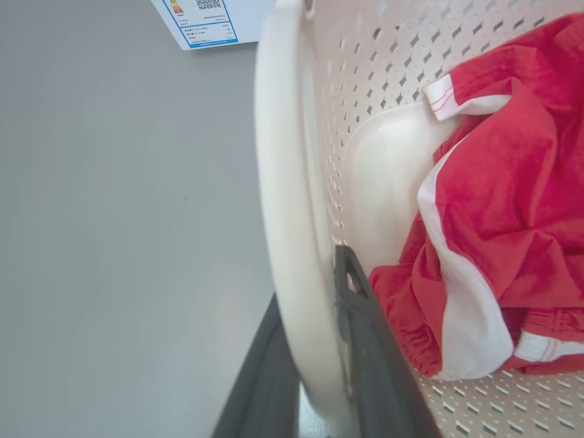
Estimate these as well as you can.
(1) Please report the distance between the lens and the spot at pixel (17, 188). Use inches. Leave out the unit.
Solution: 11.7
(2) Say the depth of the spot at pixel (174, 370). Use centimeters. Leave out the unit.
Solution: 25.7
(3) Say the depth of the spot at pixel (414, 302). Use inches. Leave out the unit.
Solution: 6.2
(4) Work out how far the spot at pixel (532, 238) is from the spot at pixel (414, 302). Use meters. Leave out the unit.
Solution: 0.070
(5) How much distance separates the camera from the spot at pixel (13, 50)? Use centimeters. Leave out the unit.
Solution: 31.4
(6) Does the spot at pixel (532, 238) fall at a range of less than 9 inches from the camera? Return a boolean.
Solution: True
